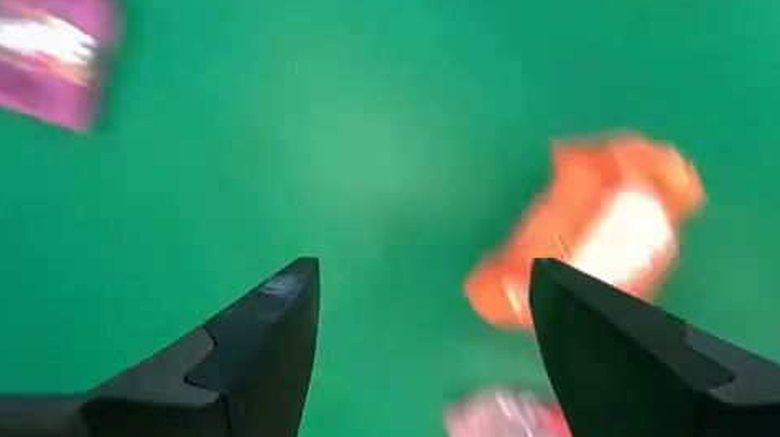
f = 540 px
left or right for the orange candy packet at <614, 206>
Right
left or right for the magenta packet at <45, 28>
Left
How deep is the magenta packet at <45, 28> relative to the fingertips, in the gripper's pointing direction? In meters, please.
0.162 meters
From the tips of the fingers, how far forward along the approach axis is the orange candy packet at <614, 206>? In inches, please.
2.5 inches
